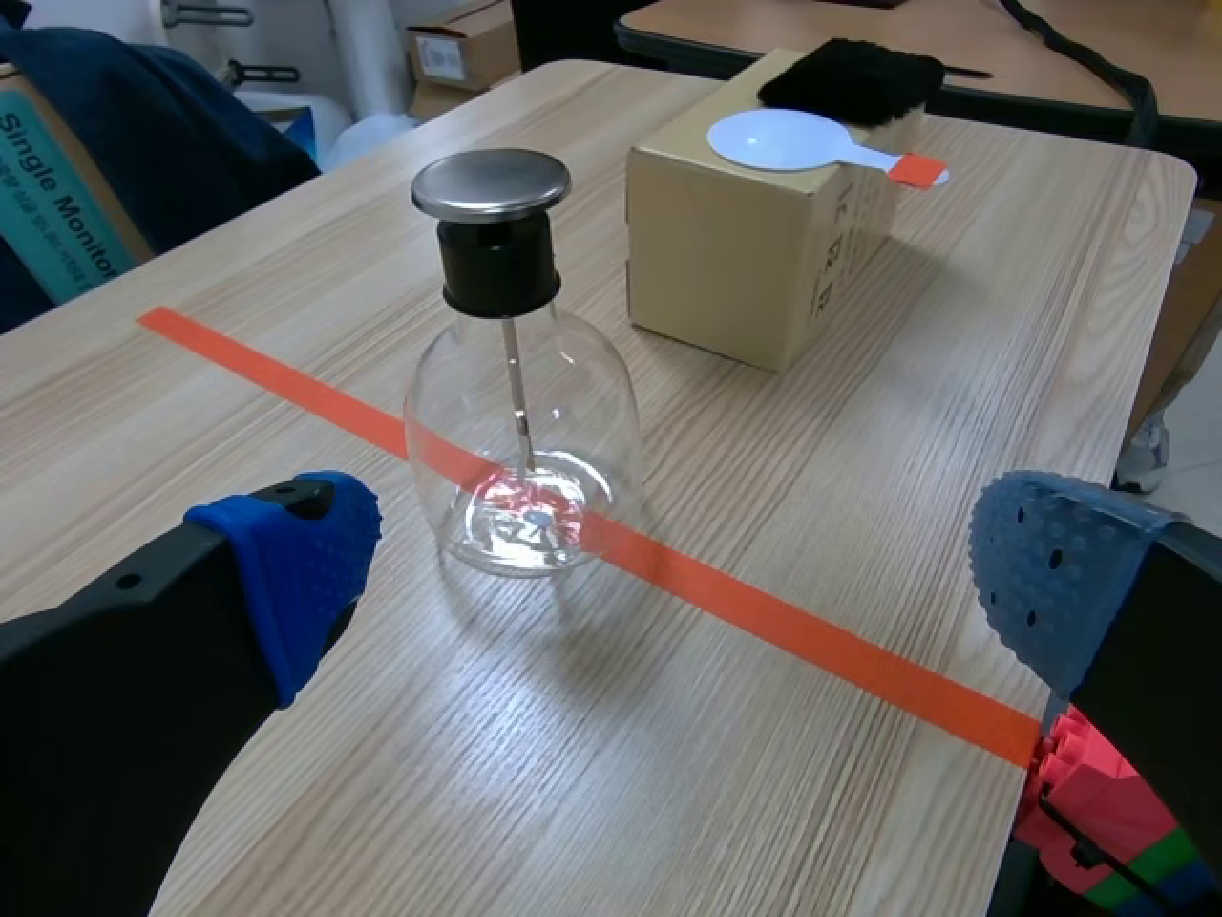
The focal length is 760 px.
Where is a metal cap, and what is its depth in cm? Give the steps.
Location: (482, 186)
Endpoints: (411, 186), (569, 186)
Size in the image = 569 − 411 = 158 px
Physical size ≈ 4.8 cm
Distance from the camera = focal length × physical size / size in the image = 760 × 4.8 / 158 = 23.1 cm
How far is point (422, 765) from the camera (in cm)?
26.0
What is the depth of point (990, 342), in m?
0.411
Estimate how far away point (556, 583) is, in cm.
31.1
